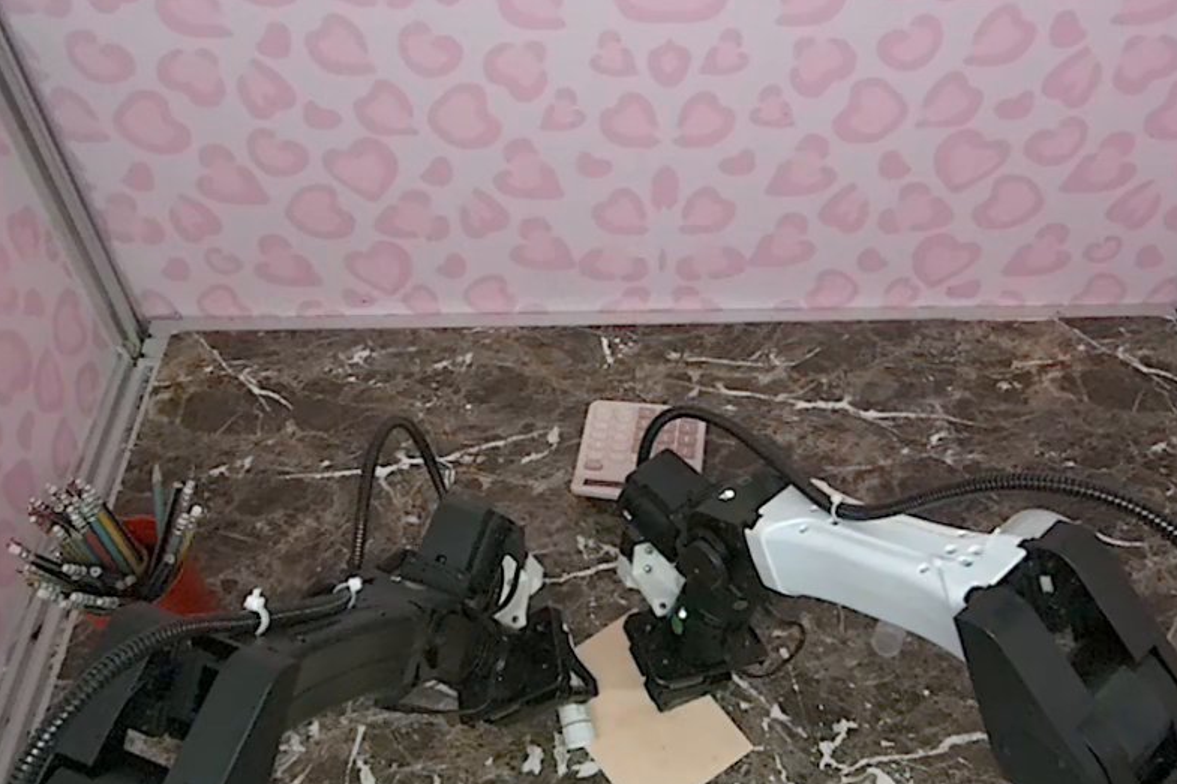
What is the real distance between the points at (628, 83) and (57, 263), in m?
0.609
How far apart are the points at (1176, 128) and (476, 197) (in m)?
0.693
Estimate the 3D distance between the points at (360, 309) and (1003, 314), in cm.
72.2
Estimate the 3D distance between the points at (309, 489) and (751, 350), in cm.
48.0
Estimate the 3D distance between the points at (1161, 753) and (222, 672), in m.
0.474
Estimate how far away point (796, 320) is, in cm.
124.2
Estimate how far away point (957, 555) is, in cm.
60.8
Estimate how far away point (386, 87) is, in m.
1.059
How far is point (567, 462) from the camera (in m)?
1.100
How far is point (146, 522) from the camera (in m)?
0.918
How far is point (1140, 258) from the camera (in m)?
1.222
